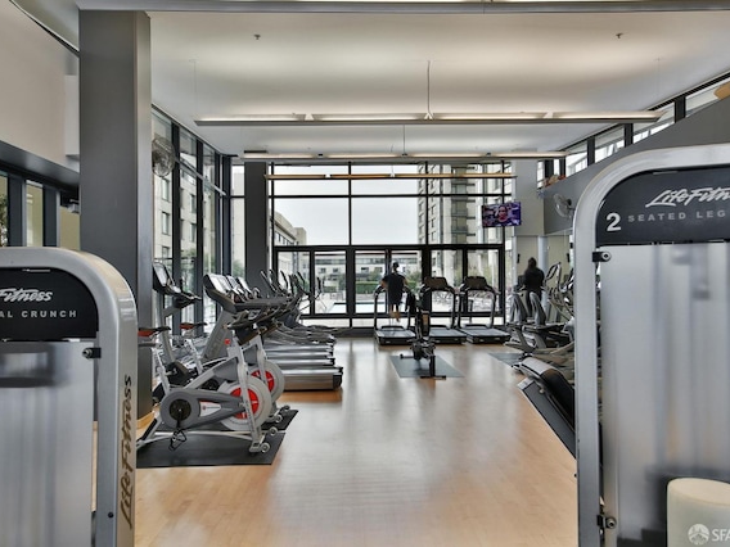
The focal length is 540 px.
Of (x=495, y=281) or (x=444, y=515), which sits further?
(x=495, y=281)

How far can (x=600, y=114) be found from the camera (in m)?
7.02

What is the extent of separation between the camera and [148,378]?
523 cm

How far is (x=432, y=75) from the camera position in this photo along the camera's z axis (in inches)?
286

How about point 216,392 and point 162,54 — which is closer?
point 216,392

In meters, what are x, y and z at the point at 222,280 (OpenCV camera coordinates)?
(-1.70, 0.08, 6.42)

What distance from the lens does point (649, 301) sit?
190 cm

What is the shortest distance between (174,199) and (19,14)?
4267 mm

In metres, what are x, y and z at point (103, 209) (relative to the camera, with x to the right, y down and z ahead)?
(-2.39, -0.58, 4.91)

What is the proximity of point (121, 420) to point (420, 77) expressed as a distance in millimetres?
6565

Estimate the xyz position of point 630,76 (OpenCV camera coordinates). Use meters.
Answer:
(3.64, -2.71, 7.37)

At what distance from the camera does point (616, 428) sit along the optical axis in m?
1.92

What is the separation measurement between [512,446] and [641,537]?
2310mm

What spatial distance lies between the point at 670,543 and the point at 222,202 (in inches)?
453

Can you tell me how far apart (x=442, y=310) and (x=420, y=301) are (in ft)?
9.68

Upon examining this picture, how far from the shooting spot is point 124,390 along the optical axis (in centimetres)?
190

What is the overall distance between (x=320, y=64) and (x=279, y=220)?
5.88 m

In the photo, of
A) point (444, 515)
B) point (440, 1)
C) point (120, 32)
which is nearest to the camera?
point (444, 515)

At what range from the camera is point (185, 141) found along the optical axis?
32.7 ft

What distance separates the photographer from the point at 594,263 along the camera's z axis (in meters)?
1.92

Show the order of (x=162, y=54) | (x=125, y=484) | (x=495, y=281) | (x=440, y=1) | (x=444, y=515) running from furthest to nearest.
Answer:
(x=495, y=281), (x=162, y=54), (x=440, y=1), (x=444, y=515), (x=125, y=484)

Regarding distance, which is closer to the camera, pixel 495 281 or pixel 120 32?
pixel 120 32

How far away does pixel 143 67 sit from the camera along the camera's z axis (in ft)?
16.8
